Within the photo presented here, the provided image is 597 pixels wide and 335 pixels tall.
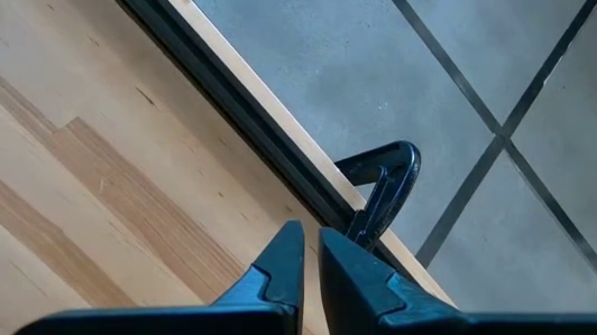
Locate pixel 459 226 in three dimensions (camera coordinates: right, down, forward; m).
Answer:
(0.664, 0.247, 1.526)

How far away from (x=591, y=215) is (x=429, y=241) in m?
1.16

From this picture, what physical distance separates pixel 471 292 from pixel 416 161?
146.6 centimetres

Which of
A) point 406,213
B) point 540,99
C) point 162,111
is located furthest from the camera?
point 540,99

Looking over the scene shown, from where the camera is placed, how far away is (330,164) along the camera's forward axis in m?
0.28

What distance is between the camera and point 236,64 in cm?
25.8

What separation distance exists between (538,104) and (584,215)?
62.6 centimetres

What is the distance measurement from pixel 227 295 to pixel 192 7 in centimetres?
24.2

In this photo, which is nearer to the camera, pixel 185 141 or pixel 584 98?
pixel 185 141

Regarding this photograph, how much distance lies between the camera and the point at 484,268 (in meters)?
1.55

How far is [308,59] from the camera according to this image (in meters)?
1.34

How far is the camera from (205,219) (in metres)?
0.24

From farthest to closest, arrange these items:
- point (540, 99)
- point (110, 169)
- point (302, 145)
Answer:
point (540, 99), point (302, 145), point (110, 169)

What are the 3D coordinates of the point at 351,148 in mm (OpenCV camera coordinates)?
(194, -69, 1355)

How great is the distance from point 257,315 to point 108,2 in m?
0.27

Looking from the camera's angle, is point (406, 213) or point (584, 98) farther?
point (584, 98)

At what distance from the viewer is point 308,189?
0.27 meters

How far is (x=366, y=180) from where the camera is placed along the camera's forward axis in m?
0.30

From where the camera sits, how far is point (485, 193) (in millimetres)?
1630

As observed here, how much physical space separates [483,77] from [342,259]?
194.0cm

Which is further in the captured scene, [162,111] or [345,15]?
[345,15]

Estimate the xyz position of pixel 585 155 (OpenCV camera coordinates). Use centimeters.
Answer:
(155.3, -6.6, 203.0)

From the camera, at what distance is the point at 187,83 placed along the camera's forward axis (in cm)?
25.4
